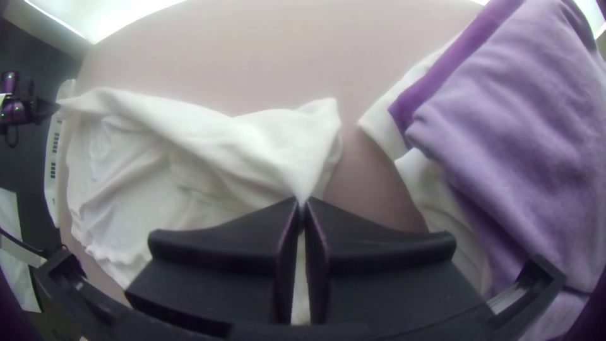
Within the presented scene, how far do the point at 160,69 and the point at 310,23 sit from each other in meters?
0.229

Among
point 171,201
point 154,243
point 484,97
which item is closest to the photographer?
point 154,243

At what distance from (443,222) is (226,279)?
110 mm

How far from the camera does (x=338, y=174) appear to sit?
184 mm

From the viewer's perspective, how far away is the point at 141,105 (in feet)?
0.741

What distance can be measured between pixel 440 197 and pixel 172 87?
306 mm

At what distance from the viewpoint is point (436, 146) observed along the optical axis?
0.245 ft

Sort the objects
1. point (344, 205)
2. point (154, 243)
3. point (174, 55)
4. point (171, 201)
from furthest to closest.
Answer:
point (174, 55) > point (171, 201) > point (344, 205) > point (154, 243)

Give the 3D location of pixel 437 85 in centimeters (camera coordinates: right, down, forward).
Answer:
(8.0, -3.5, 10.8)

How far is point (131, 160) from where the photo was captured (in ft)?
0.763

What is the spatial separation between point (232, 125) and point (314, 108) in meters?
0.073

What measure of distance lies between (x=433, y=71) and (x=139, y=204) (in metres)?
0.351

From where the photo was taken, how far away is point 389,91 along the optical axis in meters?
0.175

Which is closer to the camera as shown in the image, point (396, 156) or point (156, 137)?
point (396, 156)

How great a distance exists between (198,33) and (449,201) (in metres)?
0.333

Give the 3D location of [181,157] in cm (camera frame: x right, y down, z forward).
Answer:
(-12.6, 1.3, 19.9)

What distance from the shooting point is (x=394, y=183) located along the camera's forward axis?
172 millimetres

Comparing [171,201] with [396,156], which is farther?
[171,201]

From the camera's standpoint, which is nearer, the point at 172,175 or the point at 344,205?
the point at 344,205

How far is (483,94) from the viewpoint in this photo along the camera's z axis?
0.218ft

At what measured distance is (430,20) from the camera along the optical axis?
18.7 cm

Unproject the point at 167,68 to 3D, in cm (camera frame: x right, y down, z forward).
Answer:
(-19.7, -11.0, 25.5)

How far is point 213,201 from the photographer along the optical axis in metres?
0.189
